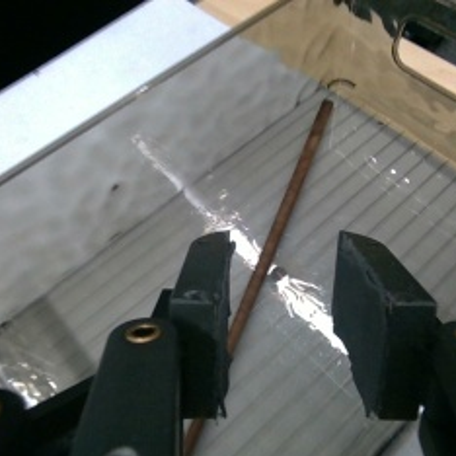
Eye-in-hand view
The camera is 7.8 inches above the table.
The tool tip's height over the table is 3.7 inches.
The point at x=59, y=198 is 1.9 inches above the table.
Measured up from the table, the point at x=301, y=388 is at 0.0 inches.
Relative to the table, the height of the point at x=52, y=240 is 1.2 inches.
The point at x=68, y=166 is 2.4 inches above the table.
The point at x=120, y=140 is 2.3 inches above the table.
